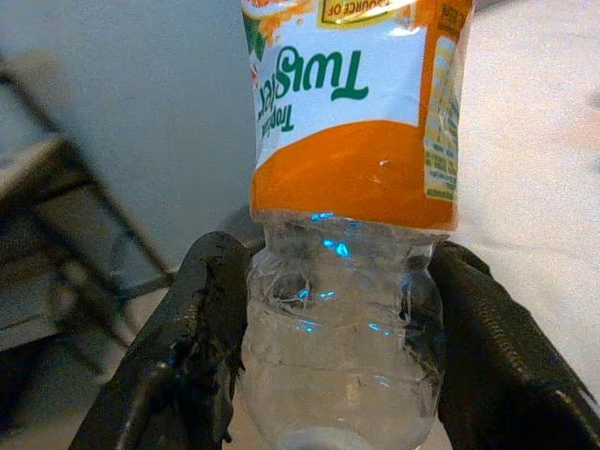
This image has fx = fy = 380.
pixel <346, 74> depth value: 70 mm.
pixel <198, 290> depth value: 72 mm.
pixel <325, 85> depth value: 71 mm.
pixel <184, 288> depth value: 73 mm.
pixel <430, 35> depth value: 70 mm.
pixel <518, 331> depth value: 63 mm.
